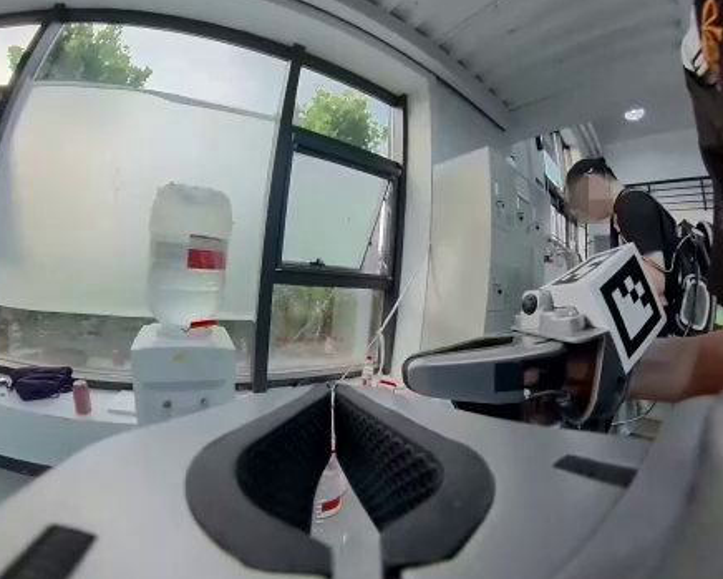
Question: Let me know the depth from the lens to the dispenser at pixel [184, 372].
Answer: The camera is 607 mm from the dispenser at pixel [184, 372].

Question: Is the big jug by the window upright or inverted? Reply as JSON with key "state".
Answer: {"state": "inverted"}

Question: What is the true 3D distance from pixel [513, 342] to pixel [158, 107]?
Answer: roughly 1729 mm

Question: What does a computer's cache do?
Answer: A cache stores frequently used data so it can be accessed faster.

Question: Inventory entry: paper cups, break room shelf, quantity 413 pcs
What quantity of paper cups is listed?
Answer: The listed quantity is 413 pcs.

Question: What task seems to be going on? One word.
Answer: Grasping

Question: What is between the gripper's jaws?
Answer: A clear bottle with a red label is between the jaws.

